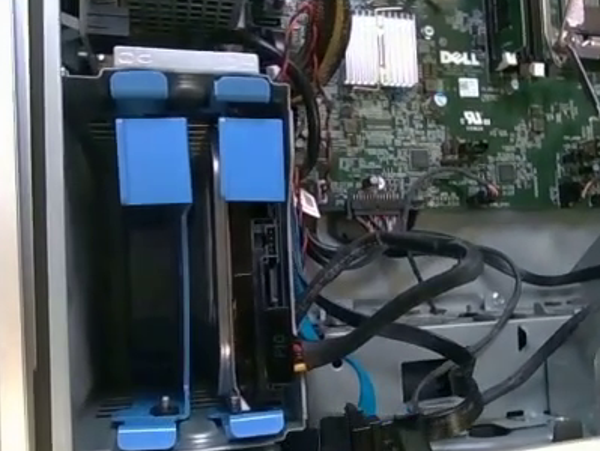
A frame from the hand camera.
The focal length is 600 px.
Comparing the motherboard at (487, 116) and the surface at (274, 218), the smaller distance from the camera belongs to the surface at (274, 218).
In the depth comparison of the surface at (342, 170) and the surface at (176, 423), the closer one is the surface at (176, 423).
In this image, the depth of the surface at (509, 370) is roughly 10.3 inches.
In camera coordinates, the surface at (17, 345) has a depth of 12.0 inches.
